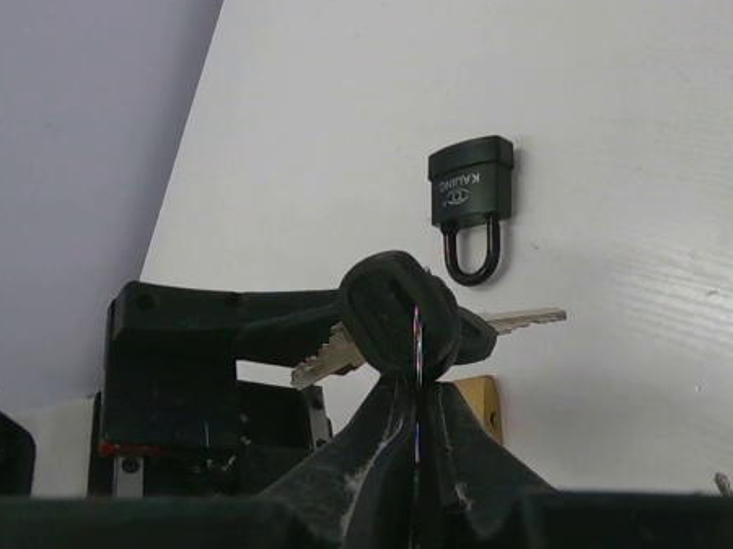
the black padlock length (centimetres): 8.8
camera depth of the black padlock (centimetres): 38.9
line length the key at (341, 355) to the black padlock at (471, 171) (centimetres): 17.6
